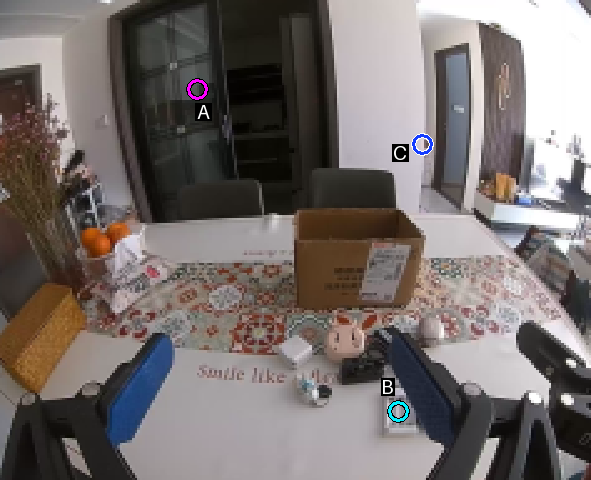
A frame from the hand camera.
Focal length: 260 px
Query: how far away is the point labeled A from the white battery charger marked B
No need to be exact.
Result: About 198 centimetres.
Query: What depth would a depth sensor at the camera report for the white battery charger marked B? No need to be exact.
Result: About 29 centimetres.
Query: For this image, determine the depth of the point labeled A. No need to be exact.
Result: About 153 centimetres.
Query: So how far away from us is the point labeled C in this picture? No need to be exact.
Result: About 155 centimetres.
